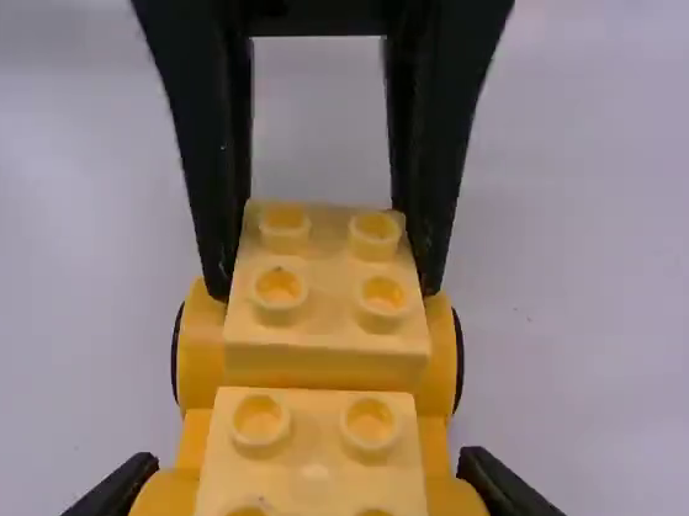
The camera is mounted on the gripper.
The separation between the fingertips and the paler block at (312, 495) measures 3.0 cm.
